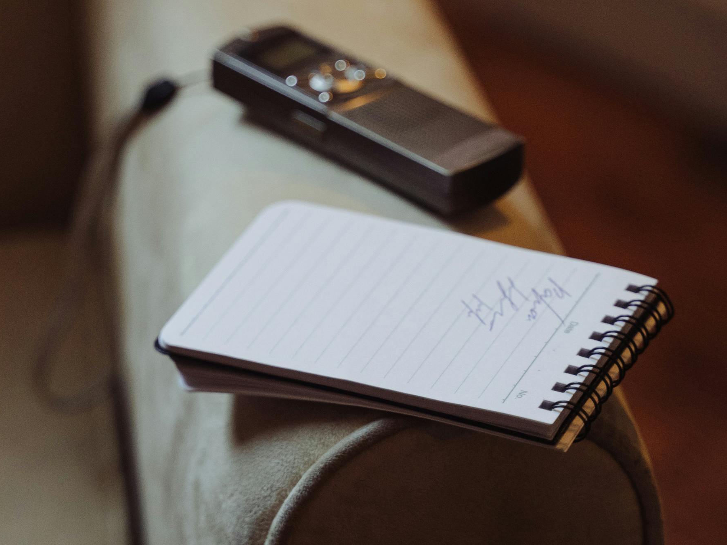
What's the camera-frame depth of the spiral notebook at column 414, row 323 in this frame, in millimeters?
500 millimeters
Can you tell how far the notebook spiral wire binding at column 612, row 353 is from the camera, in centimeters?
48.1 centimeters
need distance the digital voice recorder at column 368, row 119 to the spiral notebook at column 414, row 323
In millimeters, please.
82 millimeters
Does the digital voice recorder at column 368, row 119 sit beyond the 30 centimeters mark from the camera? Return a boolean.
true
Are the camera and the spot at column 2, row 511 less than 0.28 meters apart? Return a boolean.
false
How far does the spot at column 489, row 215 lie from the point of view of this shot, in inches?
21.7 inches
